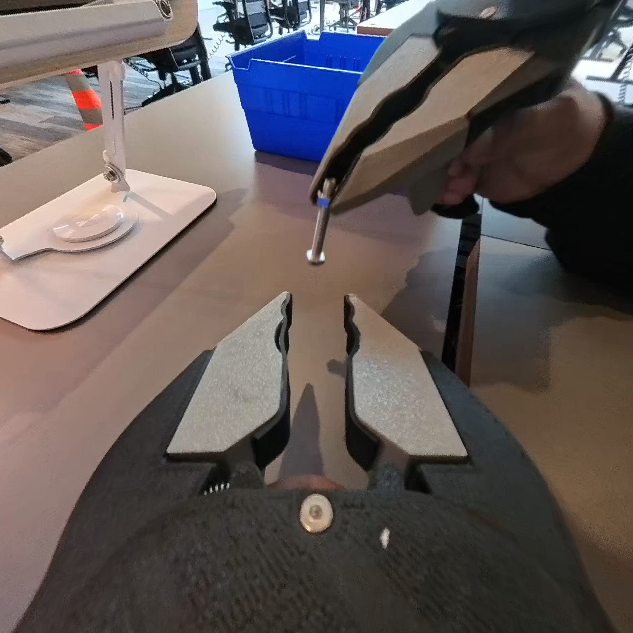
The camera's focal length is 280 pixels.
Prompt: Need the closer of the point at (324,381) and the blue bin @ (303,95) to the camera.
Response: point at (324,381)

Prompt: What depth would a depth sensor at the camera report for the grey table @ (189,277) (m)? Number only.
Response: 0.250

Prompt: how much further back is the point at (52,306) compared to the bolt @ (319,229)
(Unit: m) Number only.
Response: 0.086

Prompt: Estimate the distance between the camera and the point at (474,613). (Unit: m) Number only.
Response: 0.038

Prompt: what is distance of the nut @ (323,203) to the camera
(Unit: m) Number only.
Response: 0.130

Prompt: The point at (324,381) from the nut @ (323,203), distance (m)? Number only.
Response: 0.114

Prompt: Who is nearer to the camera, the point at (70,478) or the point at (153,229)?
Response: point at (70,478)

